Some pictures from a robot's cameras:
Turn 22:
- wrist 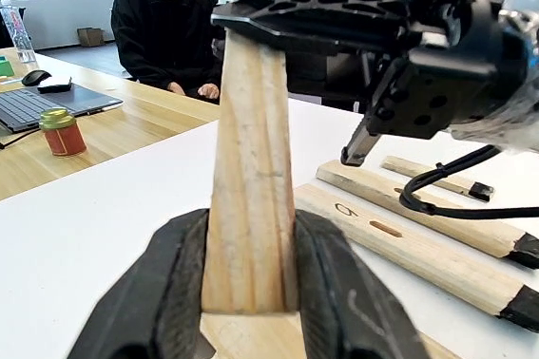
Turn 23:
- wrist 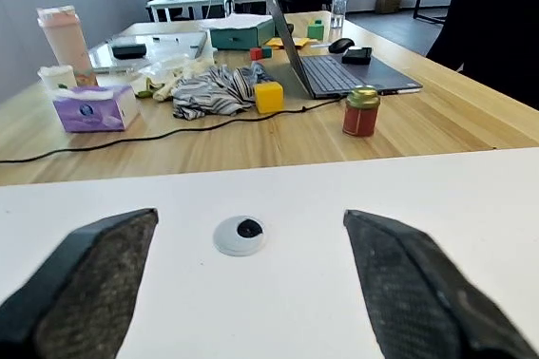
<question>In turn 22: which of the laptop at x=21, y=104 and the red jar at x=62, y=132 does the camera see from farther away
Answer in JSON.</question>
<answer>{"estimate": "laptop"}</answer>
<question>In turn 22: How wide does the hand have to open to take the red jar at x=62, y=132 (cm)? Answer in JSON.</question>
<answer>{"estimate_cm": 5}</answer>
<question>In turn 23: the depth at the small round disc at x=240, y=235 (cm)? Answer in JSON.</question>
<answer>{"estimate_cm": 32}</answer>
